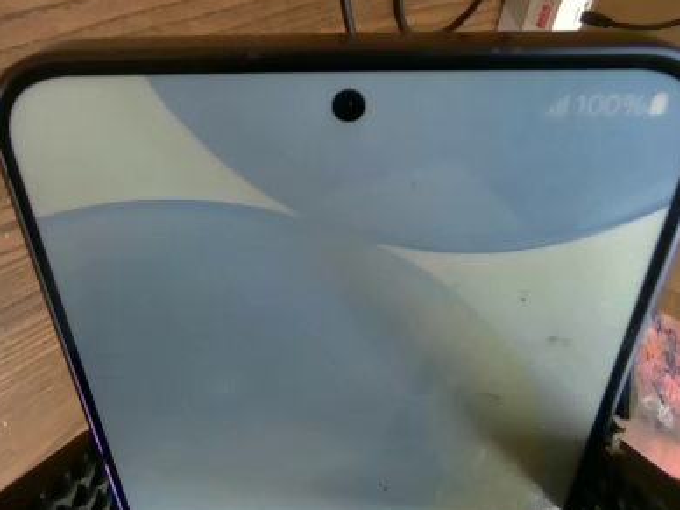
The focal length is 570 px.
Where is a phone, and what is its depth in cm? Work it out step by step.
Pixel: (353, 225)
Edge pixels: (49, 304), (652, 304)
Span in the image = 652 - 49 = 603 px
Actual span ~ 7.2 cm
Distance = focal length * actual span / span in the image = 570 * 7.2 / 603 = 6.8 cm
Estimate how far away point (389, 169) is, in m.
0.059
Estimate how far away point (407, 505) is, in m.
0.085
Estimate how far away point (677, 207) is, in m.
0.060
